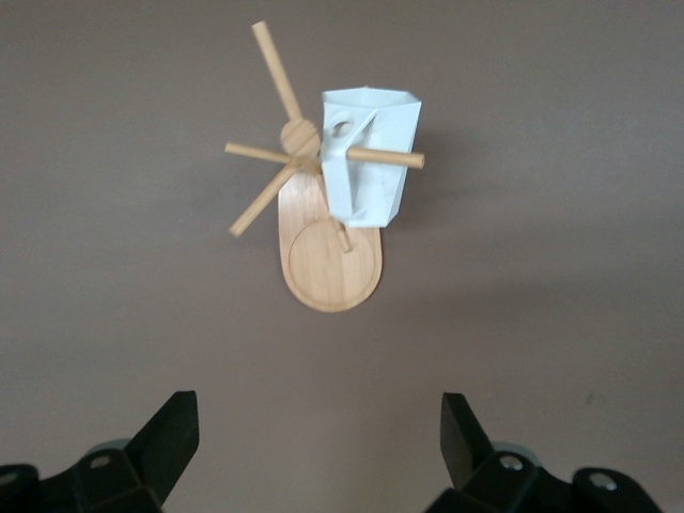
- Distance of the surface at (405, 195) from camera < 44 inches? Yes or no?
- Yes.
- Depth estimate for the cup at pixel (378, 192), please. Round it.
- About 13 inches.
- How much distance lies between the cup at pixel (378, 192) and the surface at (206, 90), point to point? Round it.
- About 14 inches.
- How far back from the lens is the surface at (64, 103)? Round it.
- About 22 inches.
